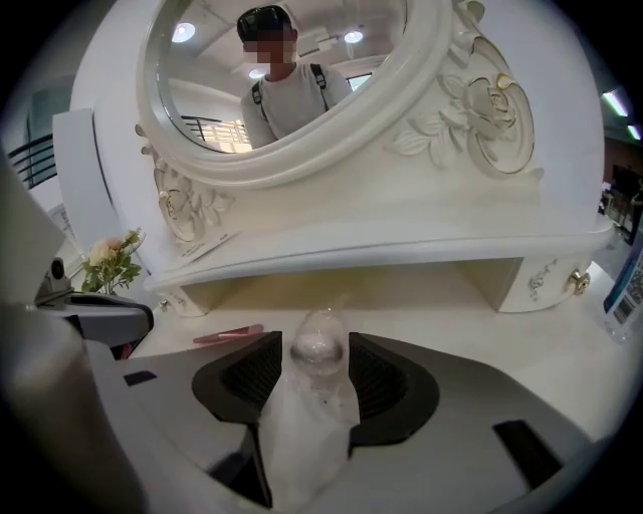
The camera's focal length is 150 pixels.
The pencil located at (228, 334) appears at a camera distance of 16 cm.
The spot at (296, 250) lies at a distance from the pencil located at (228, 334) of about 15 cm.
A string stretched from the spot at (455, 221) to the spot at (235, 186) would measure 24 cm.
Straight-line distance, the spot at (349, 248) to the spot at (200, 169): 25 cm.
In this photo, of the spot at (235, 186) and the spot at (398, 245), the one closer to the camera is the spot at (398, 245).
